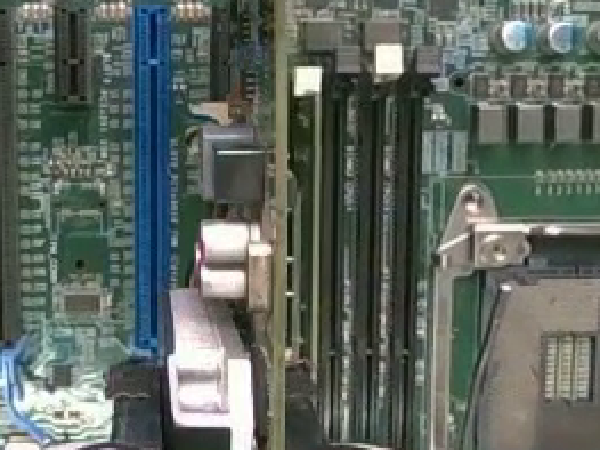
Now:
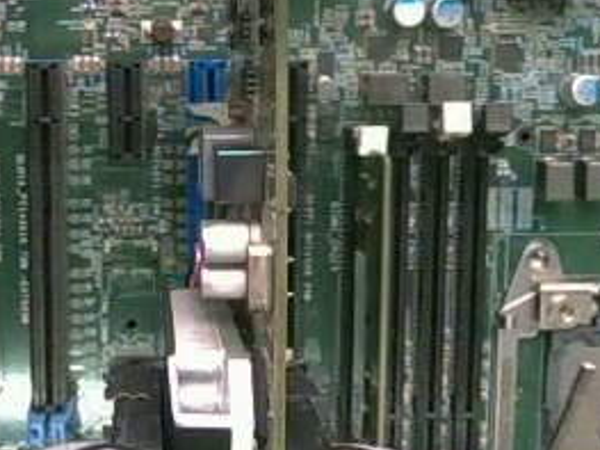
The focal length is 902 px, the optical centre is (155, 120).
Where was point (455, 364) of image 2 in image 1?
[392, 302]
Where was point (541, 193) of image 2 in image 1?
[475, 136]
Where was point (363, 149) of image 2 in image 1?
[299, 90]
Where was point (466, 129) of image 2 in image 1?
[397, 70]
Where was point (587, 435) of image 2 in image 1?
[521, 372]
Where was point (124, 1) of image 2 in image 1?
out of view
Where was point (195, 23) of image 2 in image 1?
out of view
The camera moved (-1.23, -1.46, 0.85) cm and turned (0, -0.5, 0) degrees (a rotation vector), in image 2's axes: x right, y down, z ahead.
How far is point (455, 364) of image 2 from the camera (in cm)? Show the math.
In image 1: (392, 302)
Lens distortion: small
Corrected for the turn = (392, 302) rotated by (0, 0.5, 0) degrees = (400, 302)
Parallax in y = 302 − 364 = -62 px
Pixels from centre = 302 − 120 = 182 px
Depth = (focal length × move down − pixels from centre × move ahead) ÷ parallax = (902 × (-1.46) − 182 × 0.85) ÷ (-62) = (-1316.92 − 154.7) ÷ (-62) = -1471.62 ÷ (-62) = 23.7 cm
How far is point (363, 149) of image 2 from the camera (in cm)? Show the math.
In image 1: (299, 90)
Lens distortion: small
Corrected for the turn = (299, 90) rotated by (0, 0.5, 0) degrees = (307, 90)
Parallax in y = 90 − 149 = -59 px
Pixels from centre = 90 − 120 = -30 px
Depth = (focal length × move down − pixels from centre × move ahead) ÷ parallax = (902 × (-1.46) − (-30) × 0.85) ÷ (-59) = (-1316.92 − (-25.5)) ÷ (-59) = -1291.42 ÷ (-59) = 21.9 cm
